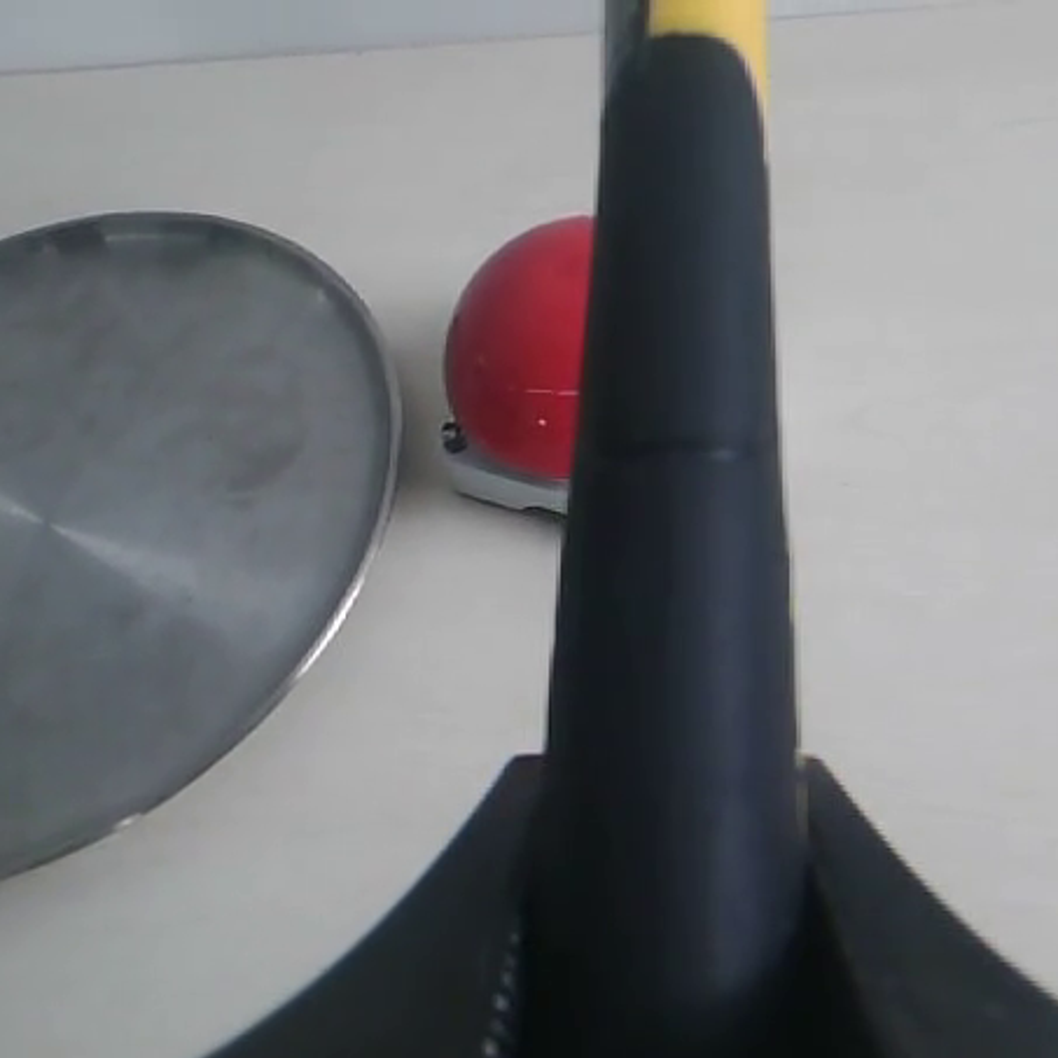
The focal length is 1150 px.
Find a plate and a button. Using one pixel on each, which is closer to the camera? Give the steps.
Plate: at (129, 465), depth ≈ 41.1 cm
Button: at (512, 351), depth ≈ 32.9 cm
Depths: 32.9 < 41.1
Answer: button
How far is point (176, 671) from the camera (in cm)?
36.2
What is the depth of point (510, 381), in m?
0.330
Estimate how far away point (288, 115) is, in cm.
50.3
